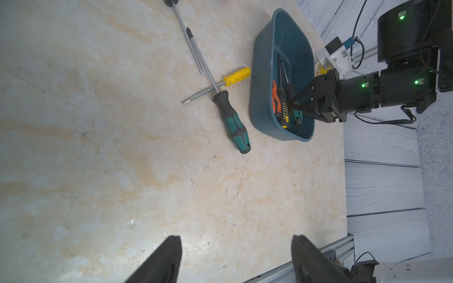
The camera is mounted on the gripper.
Sideways adjustment for the screwdriver @ (236,131)?
Right 0.009 m

If we only count the gripper's forward direction, how far is the screwdriver @ (236,131) from the fingertips?
Approx. 0.190 m

